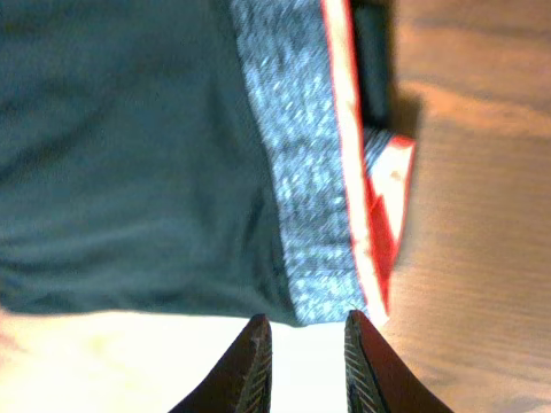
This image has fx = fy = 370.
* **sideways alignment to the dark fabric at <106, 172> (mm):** left 124
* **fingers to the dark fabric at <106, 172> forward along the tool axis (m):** 0.144
